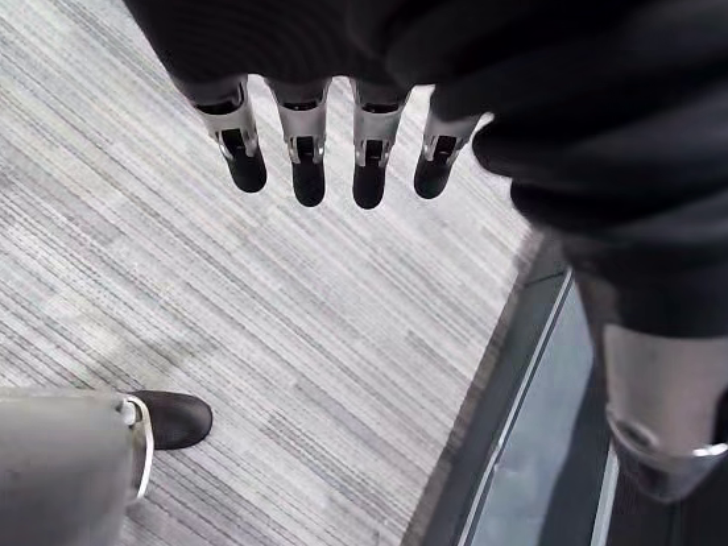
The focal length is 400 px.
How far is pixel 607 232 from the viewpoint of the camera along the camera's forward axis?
0.205ft

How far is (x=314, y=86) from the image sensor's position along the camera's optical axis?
0.112 meters

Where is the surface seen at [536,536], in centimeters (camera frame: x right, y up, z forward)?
(21.9, -33.5, 49.9)

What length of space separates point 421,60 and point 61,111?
2.296 ft

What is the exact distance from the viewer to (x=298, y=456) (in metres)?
0.542

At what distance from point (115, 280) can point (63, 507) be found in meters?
0.411

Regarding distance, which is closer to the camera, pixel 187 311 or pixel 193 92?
pixel 193 92

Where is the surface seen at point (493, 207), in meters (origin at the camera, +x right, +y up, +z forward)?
(0.276, 0.138, 0.867)

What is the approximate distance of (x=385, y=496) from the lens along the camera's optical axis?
56.8 centimetres

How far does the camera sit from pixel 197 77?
0.086m

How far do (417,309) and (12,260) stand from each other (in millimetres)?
577

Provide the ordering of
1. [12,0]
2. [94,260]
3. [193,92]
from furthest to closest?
[12,0] → [94,260] → [193,92]

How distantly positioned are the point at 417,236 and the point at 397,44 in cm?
69.7

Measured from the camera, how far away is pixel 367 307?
26.02 inches

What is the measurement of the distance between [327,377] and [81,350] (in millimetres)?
322

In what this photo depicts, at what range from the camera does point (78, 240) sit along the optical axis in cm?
52.5

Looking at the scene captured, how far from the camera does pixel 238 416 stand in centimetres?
53.0

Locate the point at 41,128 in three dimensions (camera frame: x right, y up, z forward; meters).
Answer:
(-0.446, 0.199, 0.554)

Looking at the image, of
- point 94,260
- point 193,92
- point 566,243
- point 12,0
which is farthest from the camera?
point 12,0

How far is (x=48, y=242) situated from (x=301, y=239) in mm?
338

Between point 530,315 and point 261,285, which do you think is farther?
point 530,315

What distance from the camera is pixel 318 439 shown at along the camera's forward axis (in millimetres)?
559

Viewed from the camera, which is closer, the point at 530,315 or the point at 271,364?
the point at 271,364
